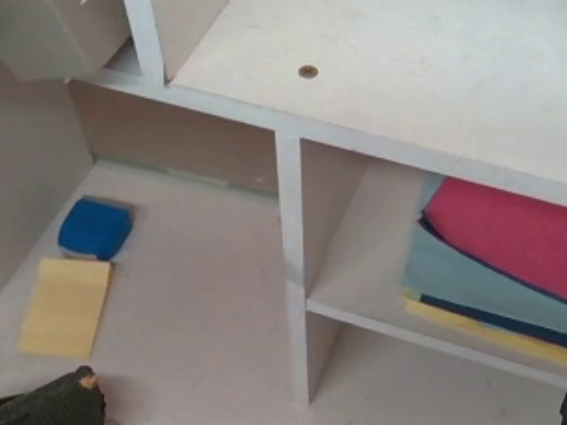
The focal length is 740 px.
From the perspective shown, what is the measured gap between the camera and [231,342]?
1.672 ft

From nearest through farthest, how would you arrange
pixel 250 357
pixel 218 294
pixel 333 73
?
pixel 333 73
pixel 250 357
pixel 218 294

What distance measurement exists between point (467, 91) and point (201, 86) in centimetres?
10.5

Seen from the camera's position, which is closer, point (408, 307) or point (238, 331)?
point (408, 307)

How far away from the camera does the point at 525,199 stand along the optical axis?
402 millimetres

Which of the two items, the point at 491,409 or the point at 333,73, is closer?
the point at 333,73

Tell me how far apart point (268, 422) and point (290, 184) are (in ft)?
0.694

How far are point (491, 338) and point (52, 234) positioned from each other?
0.361 m

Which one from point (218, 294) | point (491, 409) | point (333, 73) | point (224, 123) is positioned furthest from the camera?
point (224, 123)

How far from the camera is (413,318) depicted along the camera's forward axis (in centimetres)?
37.2

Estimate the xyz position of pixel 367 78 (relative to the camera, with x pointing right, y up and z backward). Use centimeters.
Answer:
(3.4, 5.3, -30.2)

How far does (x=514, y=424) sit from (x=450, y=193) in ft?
0.550

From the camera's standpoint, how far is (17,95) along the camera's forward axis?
52.4cm

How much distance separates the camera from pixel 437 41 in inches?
12.44

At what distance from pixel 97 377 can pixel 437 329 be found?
0.247 meters

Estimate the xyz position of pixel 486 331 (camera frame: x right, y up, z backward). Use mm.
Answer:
(102, -60, -362)

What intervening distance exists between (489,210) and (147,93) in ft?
0.637

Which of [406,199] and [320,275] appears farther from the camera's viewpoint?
[406,199]

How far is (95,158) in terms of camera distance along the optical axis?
0.630m

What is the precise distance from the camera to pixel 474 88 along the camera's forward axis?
0.296 m

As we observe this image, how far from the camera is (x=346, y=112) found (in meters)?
0.289

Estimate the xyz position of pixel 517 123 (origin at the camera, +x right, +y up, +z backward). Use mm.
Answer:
(90, 34, -282)

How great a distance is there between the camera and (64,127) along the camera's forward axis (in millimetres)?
582
